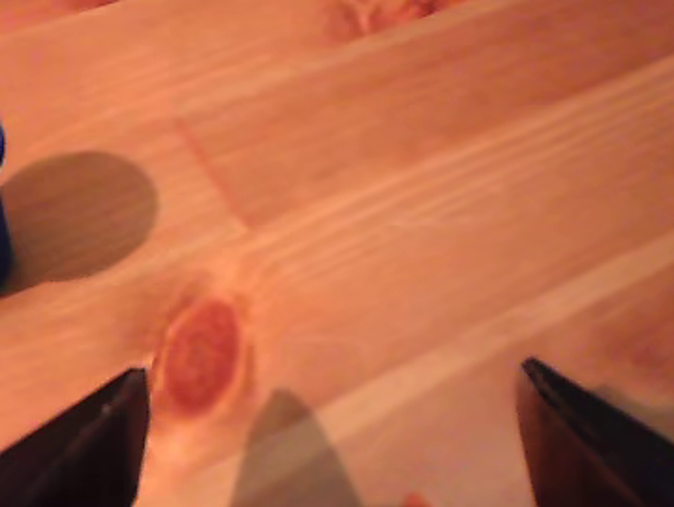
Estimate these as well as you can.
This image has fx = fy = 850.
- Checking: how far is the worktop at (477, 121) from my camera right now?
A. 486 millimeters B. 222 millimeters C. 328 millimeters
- B. 222 millimeters
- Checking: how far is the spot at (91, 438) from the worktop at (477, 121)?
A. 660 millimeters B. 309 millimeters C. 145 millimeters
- C. 145 millimeters
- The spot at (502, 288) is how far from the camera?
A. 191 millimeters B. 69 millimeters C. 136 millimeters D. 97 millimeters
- A. 191 millimeters
